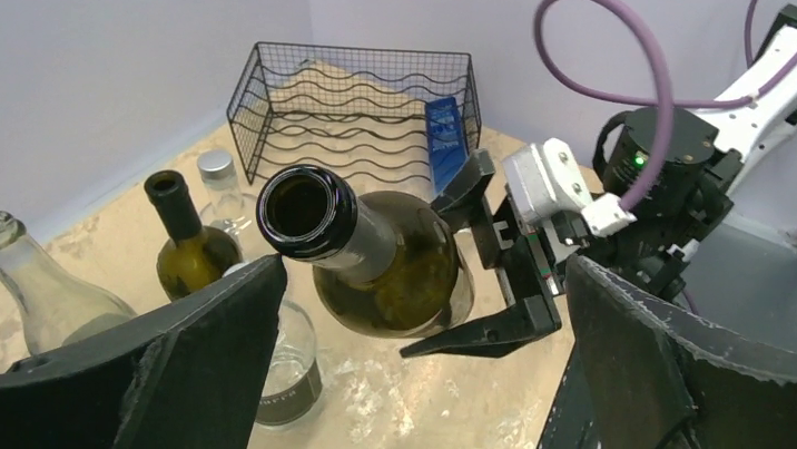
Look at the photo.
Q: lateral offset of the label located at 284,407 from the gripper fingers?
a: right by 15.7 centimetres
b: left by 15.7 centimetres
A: b
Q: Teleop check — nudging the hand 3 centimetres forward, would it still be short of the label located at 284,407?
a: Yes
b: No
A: a
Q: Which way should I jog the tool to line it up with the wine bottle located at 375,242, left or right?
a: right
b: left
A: b
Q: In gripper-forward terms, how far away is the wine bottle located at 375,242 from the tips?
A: 2.1 centimetres
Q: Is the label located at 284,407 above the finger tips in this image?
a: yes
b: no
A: b
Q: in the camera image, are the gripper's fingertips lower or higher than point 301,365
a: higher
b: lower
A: a
